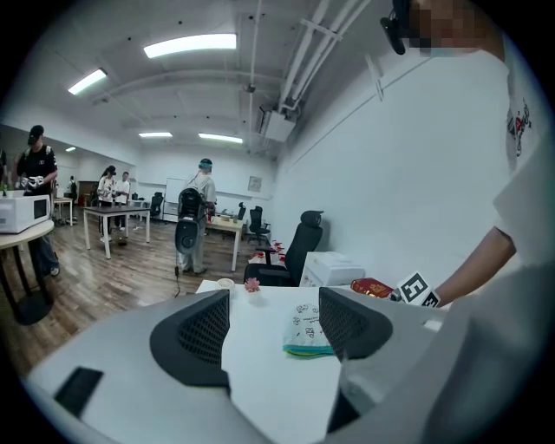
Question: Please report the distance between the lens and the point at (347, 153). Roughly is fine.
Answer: 41 inches

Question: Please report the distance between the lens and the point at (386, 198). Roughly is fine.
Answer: 26 inches

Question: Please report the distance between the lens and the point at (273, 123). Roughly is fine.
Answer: 91 inches

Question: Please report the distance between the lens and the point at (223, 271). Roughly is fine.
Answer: 80 inches

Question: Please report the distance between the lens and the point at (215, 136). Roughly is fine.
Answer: 117 inches

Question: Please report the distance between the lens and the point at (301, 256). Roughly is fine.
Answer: 47 inches

